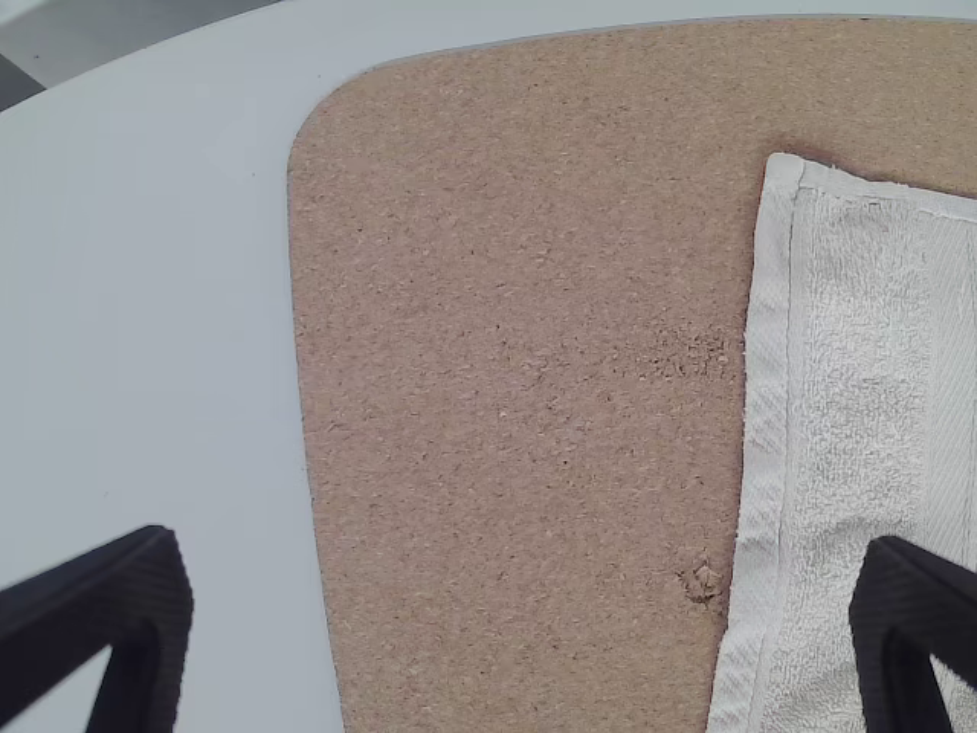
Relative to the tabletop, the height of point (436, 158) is 0.0 centimeters.
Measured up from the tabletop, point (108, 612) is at 18.7 centimeters.
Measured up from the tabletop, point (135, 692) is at 17.9 centimeters.
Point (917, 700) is 17.0 centimeters above the tabletop.
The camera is 26.0 centimeters above the tabletop.
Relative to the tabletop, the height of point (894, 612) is 16.8 centimeters.
